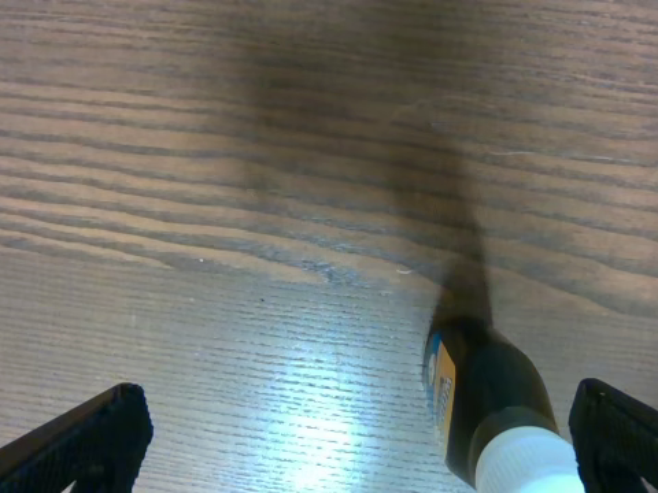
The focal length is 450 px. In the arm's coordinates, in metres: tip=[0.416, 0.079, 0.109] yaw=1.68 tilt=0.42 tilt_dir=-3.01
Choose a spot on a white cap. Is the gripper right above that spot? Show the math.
White cap: pixel (527, 464)
Going straight down, the gripper lands at: (350, 307)
Error right in the image: about 0.044 m
Error up in the image: about -0.020 m
Image right, in the arm's axes = (cos(yaw), sin(yaw)) = (cos(1.68), sin(1.68)) = (-0.109, 0.994)
Image up, in the arm's axes = (-sin(yaw), cos(yaw)) = (-0.994, -0.109)
Move = error right * image right + error up * image up = 0.044 * (-0.109, 0.994) + (-0.020) * (-0.994, -0.109) = (0.015, 0.046) m
Goal = tip + move = (0.416, 0.079) + (0.015, 0.046) = (0.431, 0.125) m
Distance to move = sqrt(0.015^2 + 0.046^2) = 0.048 m
Lined up (within 0.02 m)? 0.048 >= 0.02, so no
